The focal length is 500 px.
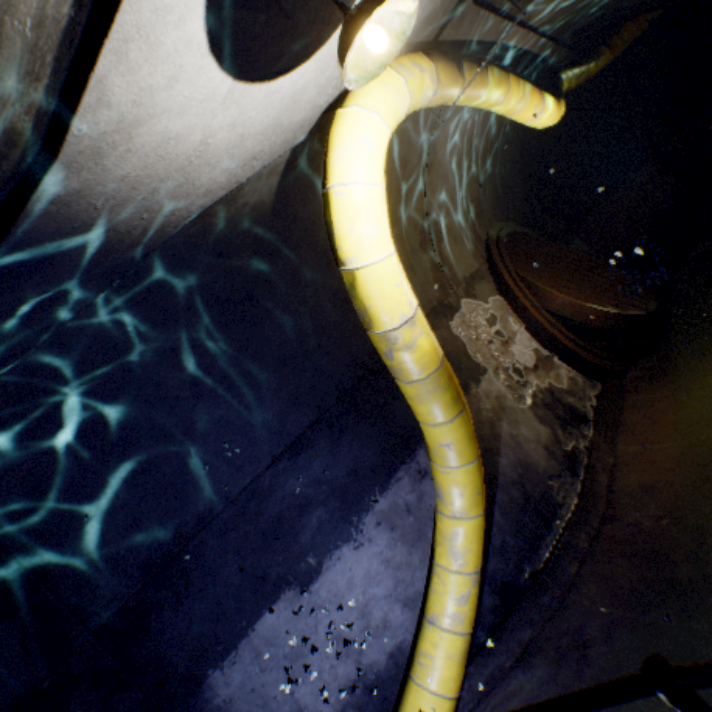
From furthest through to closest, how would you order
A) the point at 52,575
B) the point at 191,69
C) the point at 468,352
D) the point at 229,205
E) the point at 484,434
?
the point at 468,352 > the point at 484,434 > the point at 52,575 > the point at 229,205 > the point at 191,69

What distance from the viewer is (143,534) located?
14.8ft

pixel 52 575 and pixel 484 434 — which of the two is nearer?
pixel 52 575

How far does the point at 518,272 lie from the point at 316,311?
12.8ft

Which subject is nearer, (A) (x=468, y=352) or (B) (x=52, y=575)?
(B) (x=52, y=575)

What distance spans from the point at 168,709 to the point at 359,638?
172 centimetres

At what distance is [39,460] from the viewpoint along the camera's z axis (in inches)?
153

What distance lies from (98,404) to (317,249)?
2235 millimetres

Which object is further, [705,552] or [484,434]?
[484,434]

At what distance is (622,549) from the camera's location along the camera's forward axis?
16.0ft

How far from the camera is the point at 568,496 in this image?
213 inches

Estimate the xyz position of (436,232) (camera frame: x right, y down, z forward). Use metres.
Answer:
(1.04, -1.62, 6.33)

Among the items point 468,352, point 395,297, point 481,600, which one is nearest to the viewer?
point 395,297

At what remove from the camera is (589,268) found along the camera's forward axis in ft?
27.6

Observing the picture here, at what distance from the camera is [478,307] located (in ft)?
21.7

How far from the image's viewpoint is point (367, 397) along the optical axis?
495 centimetres

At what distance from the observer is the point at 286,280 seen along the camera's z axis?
4.41 metres

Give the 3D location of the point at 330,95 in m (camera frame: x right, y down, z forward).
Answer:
(-0.18, -1.80, 3.31)

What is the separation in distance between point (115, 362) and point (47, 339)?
0.59 meters

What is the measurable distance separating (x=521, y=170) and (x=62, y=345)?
30.6 ft

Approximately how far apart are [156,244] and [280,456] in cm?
235

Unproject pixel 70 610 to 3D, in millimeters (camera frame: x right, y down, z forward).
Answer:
(-2407, 2125, 4371)

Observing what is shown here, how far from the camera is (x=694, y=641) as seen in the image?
12.5 ft
